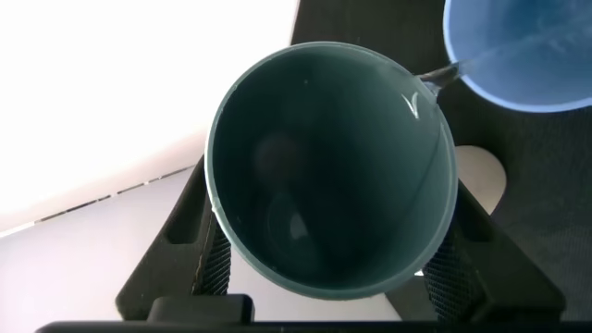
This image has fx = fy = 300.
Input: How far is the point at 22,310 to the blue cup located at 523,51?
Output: They're about 607 millimetres apart.
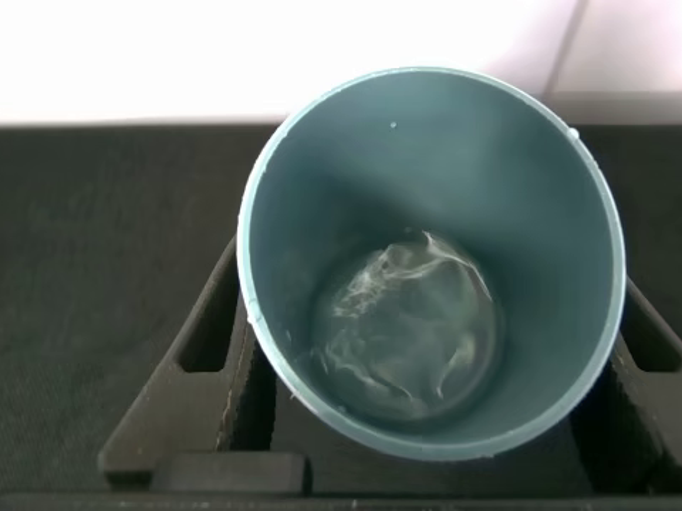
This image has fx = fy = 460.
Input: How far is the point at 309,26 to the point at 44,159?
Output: They're about 161 millimetres apart.
